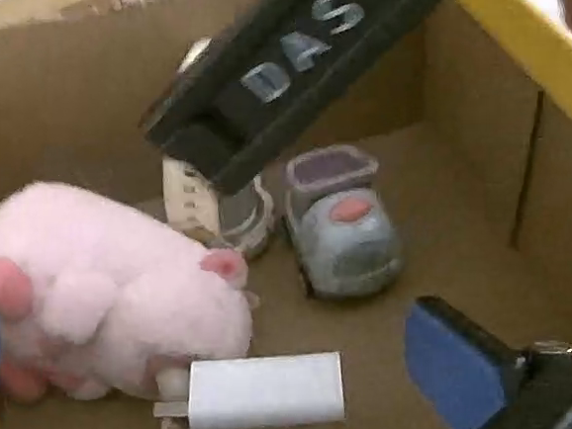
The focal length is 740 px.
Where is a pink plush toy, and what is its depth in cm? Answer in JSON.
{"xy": [104, 298], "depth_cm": 24.4}
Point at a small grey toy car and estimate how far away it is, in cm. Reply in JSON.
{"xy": [335, 217], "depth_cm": 28.2}
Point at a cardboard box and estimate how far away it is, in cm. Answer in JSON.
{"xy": [544, 205], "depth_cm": 26.2}
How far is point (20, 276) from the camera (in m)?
0.234
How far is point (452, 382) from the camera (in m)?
0.115
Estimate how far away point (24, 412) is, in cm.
27.5
